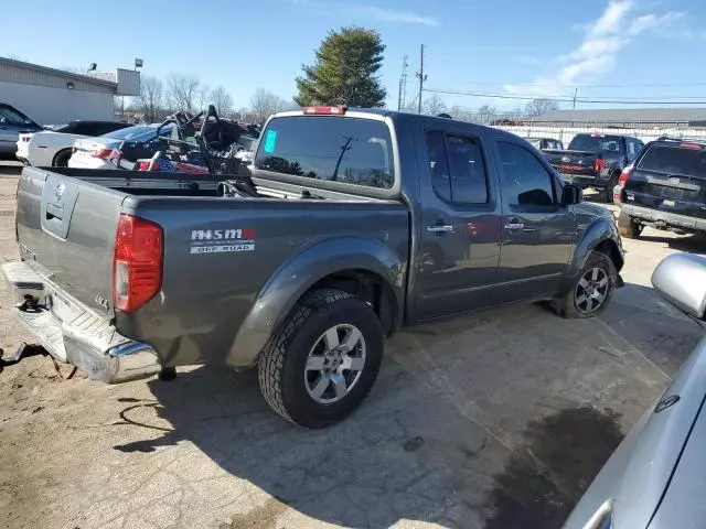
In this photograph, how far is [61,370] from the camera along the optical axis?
3.80 m

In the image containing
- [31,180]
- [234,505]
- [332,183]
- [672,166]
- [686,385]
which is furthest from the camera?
[672,166]

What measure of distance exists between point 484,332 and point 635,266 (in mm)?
4616

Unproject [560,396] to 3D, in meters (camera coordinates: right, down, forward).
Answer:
(1.52, 0.96, 3.99)

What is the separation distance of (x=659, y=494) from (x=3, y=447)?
311 centimetres

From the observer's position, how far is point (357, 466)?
3.00m

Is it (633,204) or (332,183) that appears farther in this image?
(633,204)

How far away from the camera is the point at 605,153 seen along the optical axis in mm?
15562

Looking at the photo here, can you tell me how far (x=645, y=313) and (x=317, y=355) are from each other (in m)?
4.54

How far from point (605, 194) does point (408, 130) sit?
13862mm

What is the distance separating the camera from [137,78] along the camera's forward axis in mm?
37375

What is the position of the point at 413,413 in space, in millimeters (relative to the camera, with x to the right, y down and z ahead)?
(394, 979, 3586)

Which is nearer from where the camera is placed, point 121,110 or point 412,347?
point 412,347

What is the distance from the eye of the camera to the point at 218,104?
68250 millimetres

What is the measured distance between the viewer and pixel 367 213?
3336 millimetres

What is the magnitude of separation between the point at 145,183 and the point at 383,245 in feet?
6.34

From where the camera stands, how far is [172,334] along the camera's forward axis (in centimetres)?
265

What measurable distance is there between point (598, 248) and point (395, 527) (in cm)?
417

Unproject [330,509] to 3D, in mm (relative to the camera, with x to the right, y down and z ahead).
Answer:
(-110, 1197, 2672)

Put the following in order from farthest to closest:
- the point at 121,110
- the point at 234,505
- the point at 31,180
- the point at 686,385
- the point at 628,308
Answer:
the point at 121,110, the point at 628,308, the point at 31,180, the point at 234,505, the point at 686,385

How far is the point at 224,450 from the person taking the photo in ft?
10.1

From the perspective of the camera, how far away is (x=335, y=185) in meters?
4.02
